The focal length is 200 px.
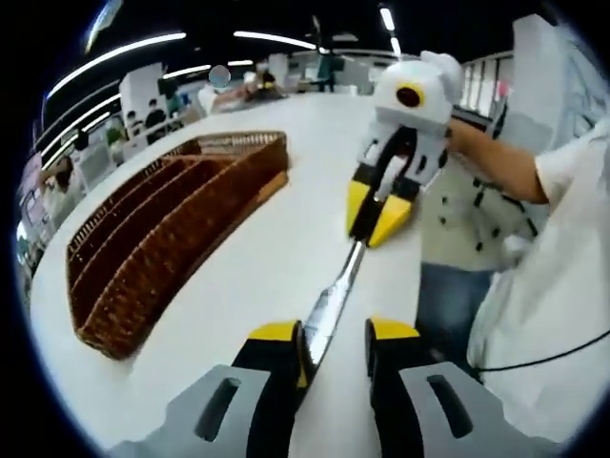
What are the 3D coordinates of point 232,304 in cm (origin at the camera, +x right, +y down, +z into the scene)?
(-6.9, 5.3, 13.5)

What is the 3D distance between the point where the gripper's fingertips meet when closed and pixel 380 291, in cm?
4.9

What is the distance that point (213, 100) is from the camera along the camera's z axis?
3.193 feet

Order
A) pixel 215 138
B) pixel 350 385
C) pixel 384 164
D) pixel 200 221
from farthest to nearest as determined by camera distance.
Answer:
pixel 215 138
pixel 384 164
pixel 200 221
pixel 350 385

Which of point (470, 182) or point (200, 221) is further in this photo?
point (470, 182)

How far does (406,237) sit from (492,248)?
1476mm

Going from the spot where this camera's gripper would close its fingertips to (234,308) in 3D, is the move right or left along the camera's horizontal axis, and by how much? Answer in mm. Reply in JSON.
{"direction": "left", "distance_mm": 64}

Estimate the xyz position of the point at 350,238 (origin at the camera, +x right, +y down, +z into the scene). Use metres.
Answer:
(0.024, 0.003, 0.183)

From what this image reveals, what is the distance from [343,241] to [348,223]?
0.055 ft

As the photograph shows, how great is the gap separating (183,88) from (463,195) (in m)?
4.788

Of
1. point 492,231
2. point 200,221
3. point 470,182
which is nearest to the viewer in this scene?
point 200,221

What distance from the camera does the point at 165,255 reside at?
12.9cm

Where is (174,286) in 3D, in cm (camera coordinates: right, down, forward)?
(-13.2, 4.6, 13.9)

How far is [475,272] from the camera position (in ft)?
1.145

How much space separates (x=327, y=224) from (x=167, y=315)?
17.2 centimetres

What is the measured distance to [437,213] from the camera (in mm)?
1375

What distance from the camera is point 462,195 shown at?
5.163 feet

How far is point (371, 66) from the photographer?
369.1 cm

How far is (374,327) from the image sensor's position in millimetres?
95

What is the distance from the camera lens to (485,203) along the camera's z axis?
1.489 meters

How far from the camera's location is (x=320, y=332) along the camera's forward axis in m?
0.122

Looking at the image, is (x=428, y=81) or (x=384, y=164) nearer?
(x=428, y=81)

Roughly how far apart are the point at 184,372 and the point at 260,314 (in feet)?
0.255

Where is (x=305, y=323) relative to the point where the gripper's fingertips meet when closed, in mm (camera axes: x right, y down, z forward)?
(-10, 9, 2)

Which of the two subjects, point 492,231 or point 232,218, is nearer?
point 232,218

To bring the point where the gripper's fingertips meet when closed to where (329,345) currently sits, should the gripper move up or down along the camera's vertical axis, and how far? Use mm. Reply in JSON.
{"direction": "down", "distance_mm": 20}

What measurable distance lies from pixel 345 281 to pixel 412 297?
53 mm
